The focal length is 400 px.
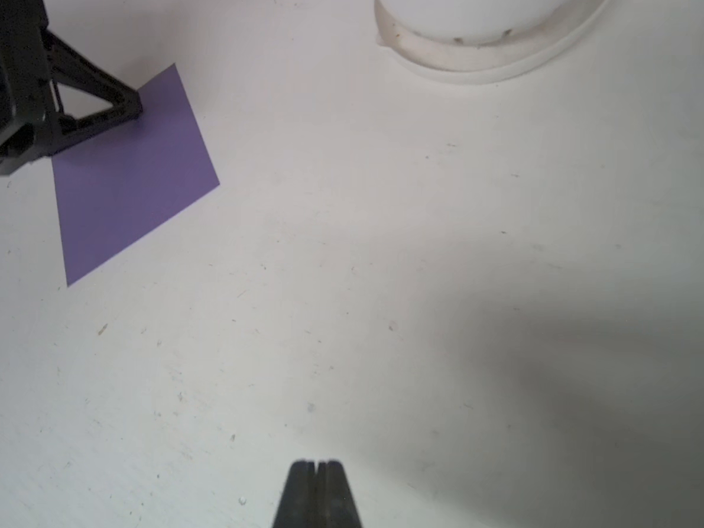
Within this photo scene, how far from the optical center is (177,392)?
0.20m

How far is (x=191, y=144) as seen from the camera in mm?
251

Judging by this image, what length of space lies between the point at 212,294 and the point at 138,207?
0.09 meters

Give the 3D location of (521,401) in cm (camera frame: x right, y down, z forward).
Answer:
(6.5, 5.0, 16.4)

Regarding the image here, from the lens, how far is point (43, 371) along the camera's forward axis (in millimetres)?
222

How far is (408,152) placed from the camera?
8.29 inches

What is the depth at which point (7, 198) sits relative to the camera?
28.0cm

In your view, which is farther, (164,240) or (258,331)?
(164,240)

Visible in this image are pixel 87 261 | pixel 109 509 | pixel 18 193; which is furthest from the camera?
pixel 18 193

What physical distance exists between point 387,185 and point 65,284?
21.0 cm

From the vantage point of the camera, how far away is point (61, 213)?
261 millimetres

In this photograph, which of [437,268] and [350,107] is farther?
[350,107]

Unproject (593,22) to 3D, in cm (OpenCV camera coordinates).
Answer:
(11.8, -11.1, 20.7)

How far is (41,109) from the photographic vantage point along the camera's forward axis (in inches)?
6.86

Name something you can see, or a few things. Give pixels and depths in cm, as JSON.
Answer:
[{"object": "sheet", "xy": [133, 191], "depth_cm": 25.0}]

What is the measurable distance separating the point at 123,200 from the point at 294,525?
0.792ft

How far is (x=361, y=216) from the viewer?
0.20 meters

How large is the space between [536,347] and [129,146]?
0.894ft
